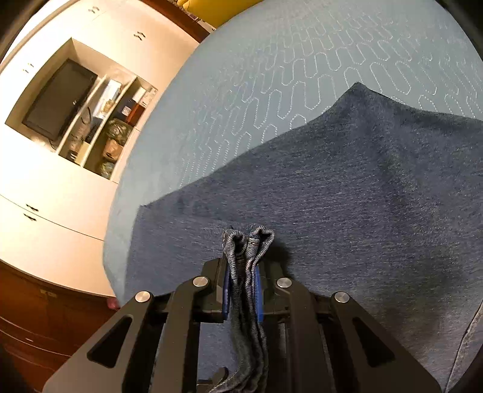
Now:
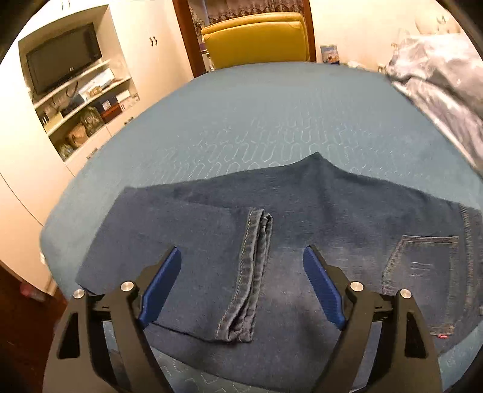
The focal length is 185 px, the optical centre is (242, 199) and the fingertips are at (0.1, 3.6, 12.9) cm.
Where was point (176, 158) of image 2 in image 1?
[184, 149]
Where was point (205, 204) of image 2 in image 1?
[206, 217]
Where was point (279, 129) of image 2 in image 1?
[293, 63]
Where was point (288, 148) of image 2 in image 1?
[312, 85]
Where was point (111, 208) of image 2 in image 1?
[132, 233]
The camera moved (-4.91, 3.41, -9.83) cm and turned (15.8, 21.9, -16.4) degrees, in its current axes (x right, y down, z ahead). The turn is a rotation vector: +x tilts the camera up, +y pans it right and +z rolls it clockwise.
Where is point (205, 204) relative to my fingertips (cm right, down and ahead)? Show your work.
In image 1: (206, 217)
Lens distortion: small
Without the rotation = (206, 217) rotated by (-15.8, -21.9, 16.4) degrees = (104, 254)
Parallax in x = 104 - 205 = -101 px
Pixels from centre = 104 - 242 = -138 px
Depth = (focal length * move right - pixels from centre * move ahead) / parallax = (185 * (-4.91) - (-138) * (-9.83)) / (-101) = (-908.35 - 1356.54) / (-101) = -2264.89 / (-101) = 22.4 cm
Right of the camera: about -4.7 cm
Down from the camera: about 0.6 cm
From the fingertips = (right, down, depth) - fingertips = (-4.7, 0.6, 22.4) - (0.1, 3.6, 12.9) = (-4.8, -3.0, 9.5) cm
Between the fingers? no
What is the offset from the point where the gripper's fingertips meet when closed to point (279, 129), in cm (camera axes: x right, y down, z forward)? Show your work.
In image 1: (293, 63)
Lens distortion: too large to triangulate
Depth by eye: about 31.1 cm
Right of the camera: about 6.5 cm
Down from the camera: about -12.6 cm
From the fingertips = (right, down, depth) - fingertips = (6.5, -12.6, 31.1) - (0.1, 3.6, 12.9) = (6.4, -16.2, 18.2) cm
Between the fingers? no
